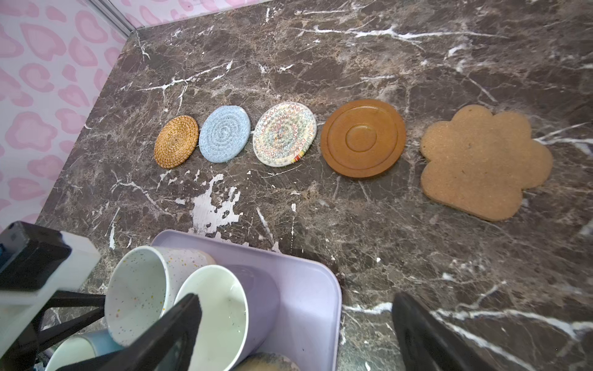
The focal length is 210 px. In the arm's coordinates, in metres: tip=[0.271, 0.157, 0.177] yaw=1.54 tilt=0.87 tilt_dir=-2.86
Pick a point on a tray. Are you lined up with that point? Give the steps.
Tray: at (303, 335)
Spot straight below the gripper: (339, 281)
Error right in the picture ≈ -0.045 m
Error up in the picture ≈ -0.055 m
Picture right, in the arm's axes = (cos(yaw), sin(yaw)) = (cos(1.54), sin(1.54)) = (0.031, 1.000)
Picture up, in the arm's axes = (-sin(yaw), cos(yaw)) = (-1.000, 0.031)
Move = error right · picture right + error up · picture up = -0.045 · (0.031, 1.000) + (-0.055) · (-1.000, 0.031) = (0.054, -0.047) m
Goal = tip + move = (0.271, 0.157) + (0.054, -0.047) = (0.325, 0.110) m
Distance to move = √(0.054² + (-0.047)²) = 0.072 m
Lined up (within 0.02 m)? 0.072 ≥ 0.02, so no
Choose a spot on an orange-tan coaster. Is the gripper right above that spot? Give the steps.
Orange-tan coaster: at (176, 143)
Spot straight below the gripper: (339, 281)
Error right in the picture ≈ -0.294 m
Error up in the picture ≈ 0.223 m
Picture right, in the arm's axes = (cos(yaw), sin(yaw)) = (cos(1.54), sin(1.54)) = (0.031, 1.000)
Picture up, in the arm's axes = (-sin(yaw), cos(yaw)) = (-1.000, 0.031)
Move = error right · picture right + error up · picture up = -0.294 · (0.031, 1.000) + 0.223 · (-1.000, 0.031) = (-0.232, -0.287) m
Goal = tip + move = (0.271, 0.157) + (-0.232, -0.287) = (0.039, -0.130) m
Distance to move = √((-0.232)² + (-0.287)²) = 0.369 m
Lined up (within 0.02 m)? 0.369 ≥ 0.02, so no
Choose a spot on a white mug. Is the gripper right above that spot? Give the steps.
White mug: at (151, 272)
Spot straight below the gripper: (339, 281)
Error right in the picture ≈ -0.218 m
Error up in the picture ≈ 0.008 m
Picture right, in the arm's axes = (cos(yaw), sin(yaw)) = (cos(1.54), sin(1.54)) = (0.031, 1.000)
Picture up, in the arm's axes = (-sin(yaw), cos(yaw)) = (-1.000, 0.031)
Move = error right · picture right + error up · picture up = -0.218 · (0.031, 1.000) + 0.008 · (-1.000, 0.031) = (-0.015, -0.218) m
Goal = tip + move = (0.271, 0.157) + (-0.015, -0.218) = (0.256, -0.061) m
Distance to move = √((-0.015)² + (-0.218)²) = 0.219 m
Lined up (within 0.02 m)? 0.219 ≥ 0.02, so no
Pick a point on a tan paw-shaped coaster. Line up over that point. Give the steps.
Tan paw-shaped coaster: at (482, 153)
Spot straight below the gripper: (339, 281)
Error right in the picture ≈ 0.166 m
Error up in the picture ≈ 0.123 m
Picture right, in the arm's axes = (cos(yaw), sin(yaw)) = (cos(1.54), sin(1.54)) = (0.031, 1.000)
Picture up, in the arm's axes = (-sin(yaw), cos(yaw)) = (-1.000, 0.031)
Move = error right · picture right + error up · picture up = 0.166 · (0.031, 1.000) + 0.123 · (-1.000, 0.031) = (-0.118, 0.170) m
Goal = tip + move = (0.271, 0.157) + (-0.118, 0.170) = (0.153, 0.327) m
Distance to move = √((-0.118)² + 0.170²) = 0.207 m
Lined up to begin with (within 0.02 m)? 0.207 ≥ 0.02, so no
